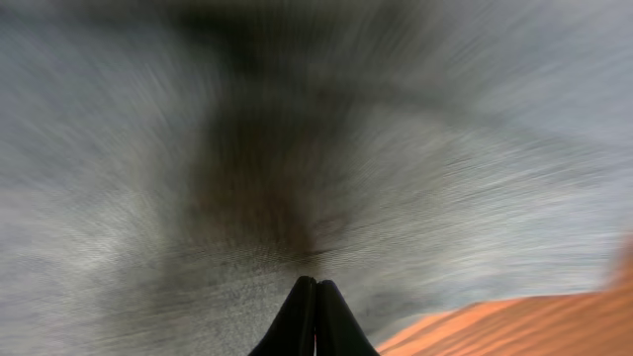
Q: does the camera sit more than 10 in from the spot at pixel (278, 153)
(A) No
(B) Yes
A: (A) No
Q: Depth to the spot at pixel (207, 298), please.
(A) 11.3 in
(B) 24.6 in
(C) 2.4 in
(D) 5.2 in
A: (D) 5.2 in
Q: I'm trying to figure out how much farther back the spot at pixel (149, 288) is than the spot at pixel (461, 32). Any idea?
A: 0.8 in
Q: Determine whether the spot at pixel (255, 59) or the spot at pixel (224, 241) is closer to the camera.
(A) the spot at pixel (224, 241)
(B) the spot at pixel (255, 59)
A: (B) the spot at pixel (255, 59)
